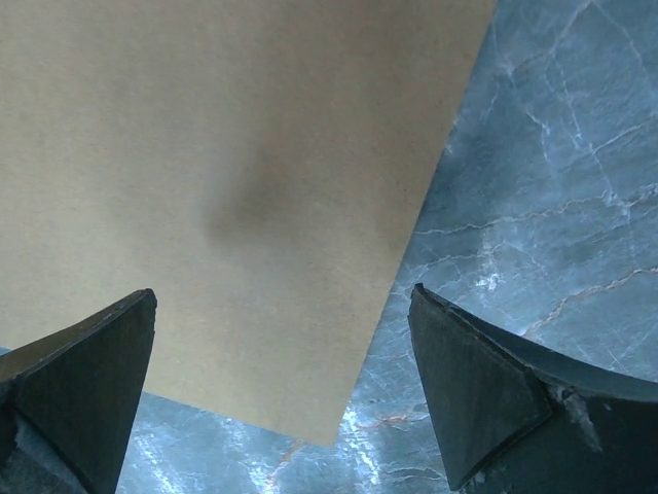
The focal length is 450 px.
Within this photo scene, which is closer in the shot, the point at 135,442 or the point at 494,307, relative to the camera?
the point at 494,307

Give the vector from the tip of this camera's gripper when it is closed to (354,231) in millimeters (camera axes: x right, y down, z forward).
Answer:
(25, -23, 17)

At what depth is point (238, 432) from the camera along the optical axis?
0.224 meters

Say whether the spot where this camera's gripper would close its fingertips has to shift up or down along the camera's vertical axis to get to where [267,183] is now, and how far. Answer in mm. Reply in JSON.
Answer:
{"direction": "up", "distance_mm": 41}

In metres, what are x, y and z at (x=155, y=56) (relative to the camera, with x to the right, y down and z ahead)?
(-0.060, -0.066, 0.148)

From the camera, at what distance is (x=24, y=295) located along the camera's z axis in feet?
0.665

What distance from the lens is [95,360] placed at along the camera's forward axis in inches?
3.80

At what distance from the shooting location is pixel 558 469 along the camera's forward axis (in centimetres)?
7.2

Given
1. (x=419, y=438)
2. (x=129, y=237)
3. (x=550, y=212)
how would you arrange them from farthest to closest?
(x=419, y=438) > (x=129, y=237) > (x=550, y=212)

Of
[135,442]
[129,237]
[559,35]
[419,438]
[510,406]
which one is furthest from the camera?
[135,442]

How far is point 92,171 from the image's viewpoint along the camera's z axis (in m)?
0.170

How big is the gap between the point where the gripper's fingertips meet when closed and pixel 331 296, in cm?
3.5

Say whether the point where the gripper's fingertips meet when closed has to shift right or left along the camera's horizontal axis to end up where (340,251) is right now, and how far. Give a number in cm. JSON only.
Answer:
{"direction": "right", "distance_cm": 2.0}

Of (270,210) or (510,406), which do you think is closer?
(510,406)

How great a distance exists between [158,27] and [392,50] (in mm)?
77

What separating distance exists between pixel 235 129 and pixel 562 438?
0.130 meters

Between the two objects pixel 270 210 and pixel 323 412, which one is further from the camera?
pixel 323 412

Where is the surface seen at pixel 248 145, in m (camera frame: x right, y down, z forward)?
(-0.029, -0.036, 0.157)

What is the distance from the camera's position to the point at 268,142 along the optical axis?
15.6 cm

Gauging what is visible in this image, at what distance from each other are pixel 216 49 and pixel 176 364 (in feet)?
0.471

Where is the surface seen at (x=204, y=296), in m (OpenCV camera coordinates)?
(-0.055, 0.022, 0.189)

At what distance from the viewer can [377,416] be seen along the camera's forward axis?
0.204 metres

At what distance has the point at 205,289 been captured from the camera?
188mm

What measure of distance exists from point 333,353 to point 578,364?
11.5 cm

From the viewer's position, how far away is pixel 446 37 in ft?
0.442

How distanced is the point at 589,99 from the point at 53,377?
156mm

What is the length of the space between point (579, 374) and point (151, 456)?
0.240 metres
